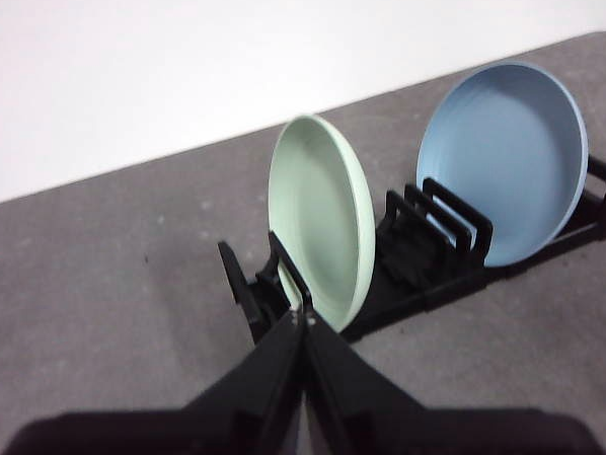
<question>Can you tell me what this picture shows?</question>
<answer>A black gripper points toward a black rack on a dark grey surface, with a pale green plate and a blue plate standing in the rack.</answer>
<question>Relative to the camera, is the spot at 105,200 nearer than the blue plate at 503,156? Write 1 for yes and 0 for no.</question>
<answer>0</answer>
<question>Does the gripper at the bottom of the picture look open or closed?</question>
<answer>The gripper looks closed, with its fingertips together.</answer>
